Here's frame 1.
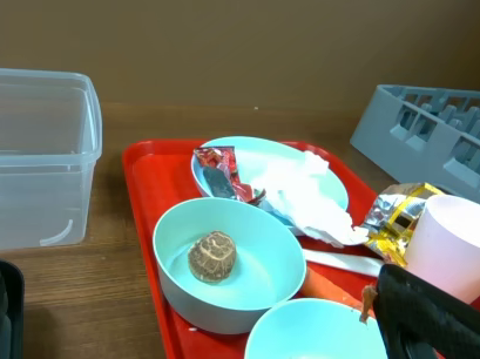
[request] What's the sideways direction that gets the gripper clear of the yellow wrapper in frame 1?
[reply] Left.
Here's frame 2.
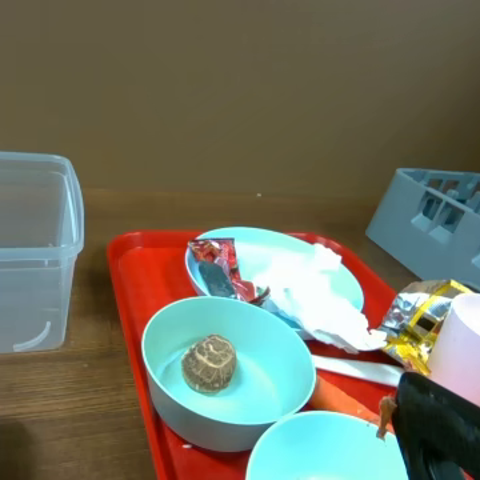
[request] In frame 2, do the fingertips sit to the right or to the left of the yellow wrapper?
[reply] Left.
